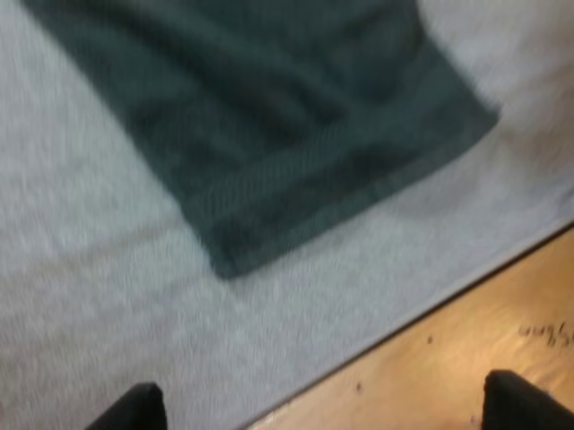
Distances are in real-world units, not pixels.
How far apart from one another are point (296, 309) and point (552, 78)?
0.318 meters

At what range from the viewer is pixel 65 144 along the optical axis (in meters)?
0.364

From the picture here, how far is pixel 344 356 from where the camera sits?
0.400m

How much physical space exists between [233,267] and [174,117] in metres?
0.114

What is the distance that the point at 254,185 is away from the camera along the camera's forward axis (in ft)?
1.306

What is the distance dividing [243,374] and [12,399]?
0.465ft

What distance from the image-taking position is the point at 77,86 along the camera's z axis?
37.3 cm

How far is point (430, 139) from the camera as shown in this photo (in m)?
0.449

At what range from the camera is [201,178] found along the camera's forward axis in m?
0.388

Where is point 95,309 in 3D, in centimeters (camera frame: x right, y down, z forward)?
(-13.0, 5.4, 35.3)

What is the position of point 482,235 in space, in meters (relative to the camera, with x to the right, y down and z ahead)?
(0.150, 0.008, 0.447)

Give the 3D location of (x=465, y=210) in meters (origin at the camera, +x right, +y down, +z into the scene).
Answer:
(0.136, -0.012, 0.446)

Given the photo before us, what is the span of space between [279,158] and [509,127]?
8.25 inches

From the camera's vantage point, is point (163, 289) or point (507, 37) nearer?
point (163, 289)

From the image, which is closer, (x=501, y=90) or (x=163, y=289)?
(x=163, y=289)

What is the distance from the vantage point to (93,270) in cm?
35.6

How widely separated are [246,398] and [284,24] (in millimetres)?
279

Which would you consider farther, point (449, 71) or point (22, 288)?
point (449, 71)

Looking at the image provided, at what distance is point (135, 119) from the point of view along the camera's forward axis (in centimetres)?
38.1

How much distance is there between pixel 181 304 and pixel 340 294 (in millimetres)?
115

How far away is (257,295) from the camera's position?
385mm
